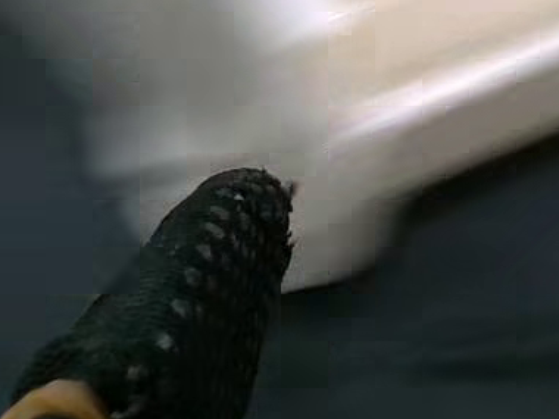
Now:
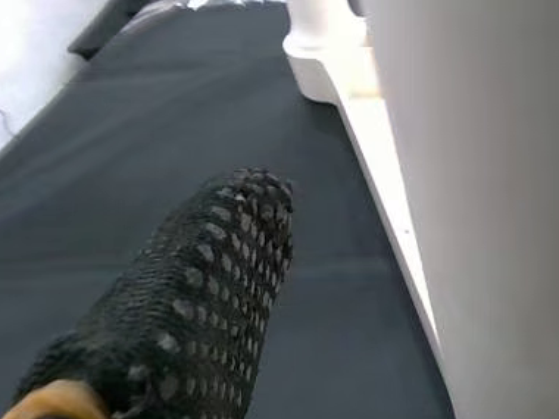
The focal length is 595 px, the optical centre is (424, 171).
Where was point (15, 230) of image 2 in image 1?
out of view
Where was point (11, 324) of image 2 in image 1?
out of view
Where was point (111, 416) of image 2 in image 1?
on the gripper
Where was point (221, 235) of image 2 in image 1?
on the gripper
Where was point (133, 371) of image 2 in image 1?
on the gripper
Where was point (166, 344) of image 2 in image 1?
on the gripper
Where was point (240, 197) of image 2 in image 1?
on the gripper
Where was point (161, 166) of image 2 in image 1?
out of view
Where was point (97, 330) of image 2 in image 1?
on the gripper
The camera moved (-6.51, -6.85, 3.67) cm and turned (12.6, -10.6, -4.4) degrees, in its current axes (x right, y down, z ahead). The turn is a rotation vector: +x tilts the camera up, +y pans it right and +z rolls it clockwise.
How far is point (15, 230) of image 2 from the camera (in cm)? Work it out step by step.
Same point in image 1: out of view, so can't triangulate
Estimated depth ≈ 31.6 cm
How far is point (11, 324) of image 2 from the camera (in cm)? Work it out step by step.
Same point in image 1: out of view, so can't triangulate
Estimated depth ≈ 26.4 cm
